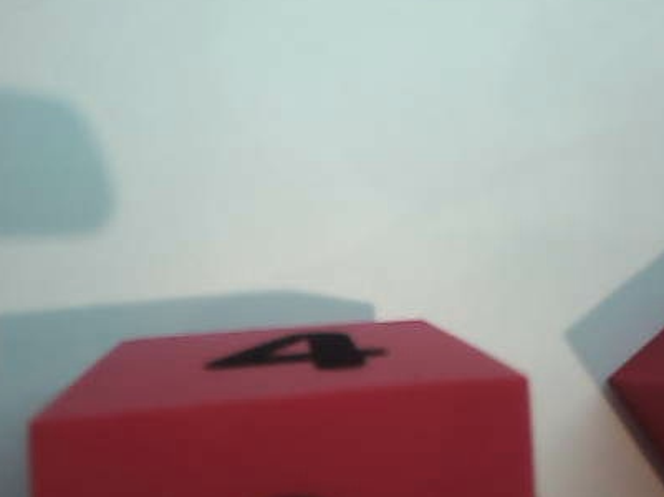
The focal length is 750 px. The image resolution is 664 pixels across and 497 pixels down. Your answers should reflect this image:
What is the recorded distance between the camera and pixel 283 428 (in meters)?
0.077

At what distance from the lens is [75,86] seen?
0.137 metres

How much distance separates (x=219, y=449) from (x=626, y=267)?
0.112 metres

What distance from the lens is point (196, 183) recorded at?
0.462ft

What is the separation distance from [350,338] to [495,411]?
38mm

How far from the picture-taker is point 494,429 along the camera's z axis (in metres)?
0.079

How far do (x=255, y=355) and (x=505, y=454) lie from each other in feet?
0.125

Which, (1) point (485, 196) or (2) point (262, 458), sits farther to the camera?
(1) point (485, 196)

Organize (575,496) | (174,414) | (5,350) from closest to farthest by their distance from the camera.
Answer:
(174,414)
(5,350)
(575,496)

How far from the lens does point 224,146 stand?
14.2 cm

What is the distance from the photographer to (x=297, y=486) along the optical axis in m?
0.077

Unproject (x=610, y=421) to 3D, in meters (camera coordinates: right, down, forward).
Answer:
(0.057, 0.036, 0.155)

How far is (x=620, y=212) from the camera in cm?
16.0

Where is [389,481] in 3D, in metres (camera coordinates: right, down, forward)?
(0.006, 0.023, 0.078)

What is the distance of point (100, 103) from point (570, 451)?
0.372ft

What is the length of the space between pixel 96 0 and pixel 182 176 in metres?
0.036

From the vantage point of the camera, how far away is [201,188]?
0.462ft

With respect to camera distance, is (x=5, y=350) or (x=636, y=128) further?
(x=636, y=128)

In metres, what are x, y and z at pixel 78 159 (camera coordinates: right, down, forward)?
(-0.045, -0.016, 0.137)

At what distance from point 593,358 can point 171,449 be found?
0.348 ft

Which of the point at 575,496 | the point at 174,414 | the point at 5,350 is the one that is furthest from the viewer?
the point at 575,496

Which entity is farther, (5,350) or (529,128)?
(529,128)

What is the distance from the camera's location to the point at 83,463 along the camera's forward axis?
0.075 meters
